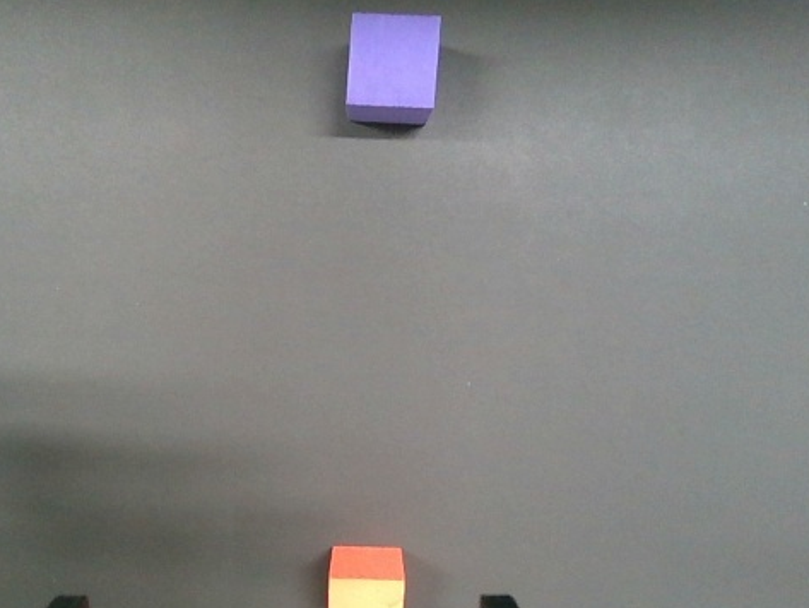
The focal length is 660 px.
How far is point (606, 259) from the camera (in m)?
0.518
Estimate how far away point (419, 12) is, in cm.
49.5
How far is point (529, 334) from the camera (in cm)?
53.3
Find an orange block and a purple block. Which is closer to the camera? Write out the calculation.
Orange block: at (368, 598), depth ≈ 52.4 cm
Purple block: at (390, 62), depth ≈ 45.2 cm
Comparison: 45.2 < 52.4
Answer: purple block
